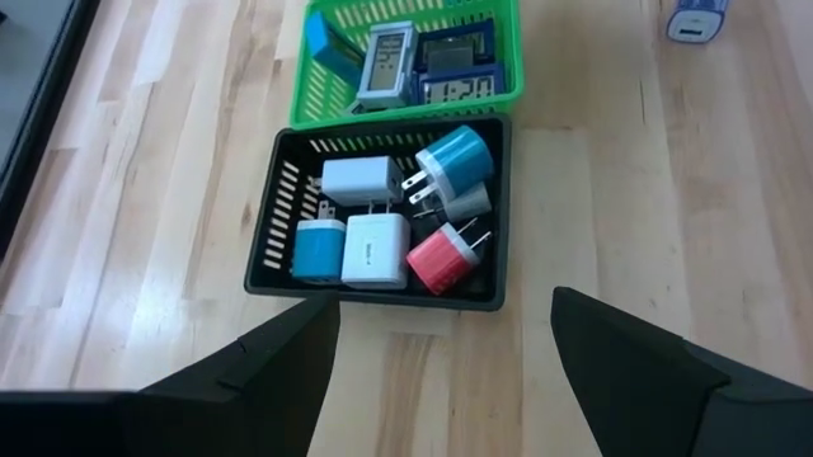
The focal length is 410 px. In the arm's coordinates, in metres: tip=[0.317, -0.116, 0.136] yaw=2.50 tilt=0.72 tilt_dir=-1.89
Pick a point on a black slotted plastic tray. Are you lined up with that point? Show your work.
Black slotted plastic tray: at (275, 217)
Spot straight below the gripper: (495, 341)
Error right in the picture ≈ -0.133 m
Error up in the picture ≈ 0.078 m
Picture right, in the arm's axes = (cos(yaw), sin(yaw)) = (cos(2.50), sin(2.50)) = (-0.801, 0.598)
Picture up, in the arm's axes = (-sin(yaw), cos(yaw)) = (-0.598, -0.801)
Move = error right × picture right + error up × picture up = -0.133 × (-0.801, 0.598) + 0.078 × (-0.598, -0.801) = (0.060, -0.142) m
Goal = tip + move = (0.317, -0.116) + (0.060, -0.142) = (0.377, -0.258) m
Distance to move = √(0.060² + (-0.142)²) = 0.154 m
Lined up (within 0.02 m)? 0.154 ≥ 0.02, so no
